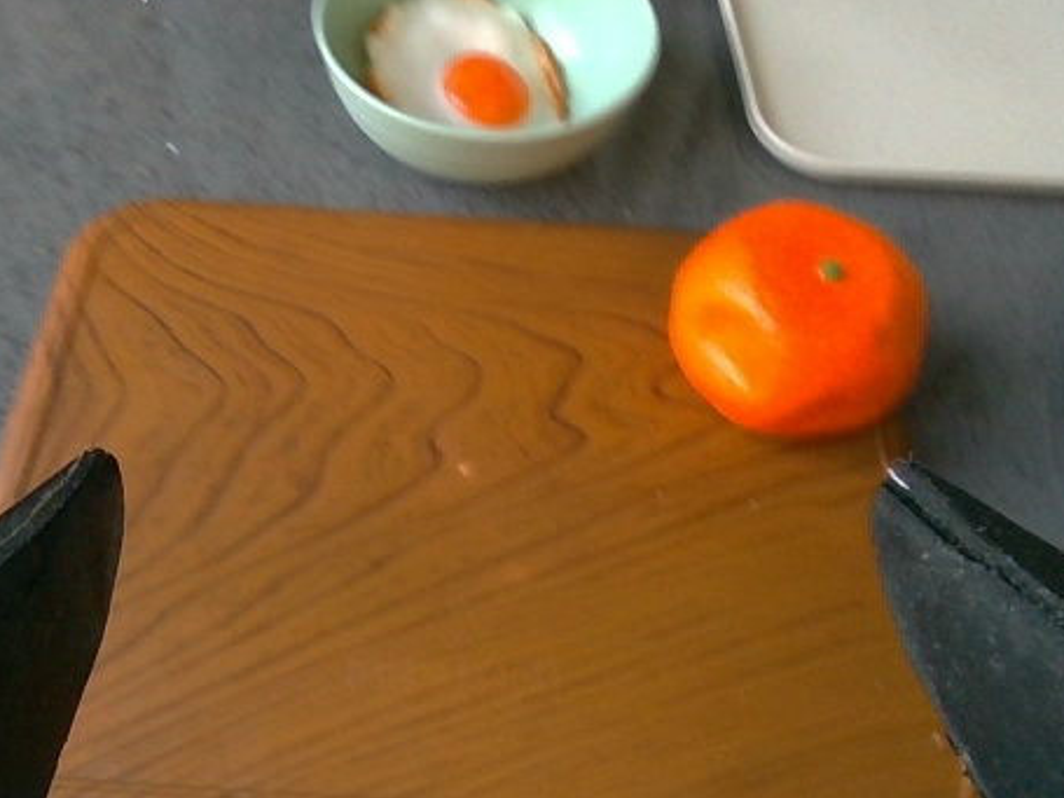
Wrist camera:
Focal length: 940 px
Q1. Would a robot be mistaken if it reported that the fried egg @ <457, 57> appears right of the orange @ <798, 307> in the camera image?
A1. Yes.

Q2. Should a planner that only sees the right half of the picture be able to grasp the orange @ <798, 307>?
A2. Yes.

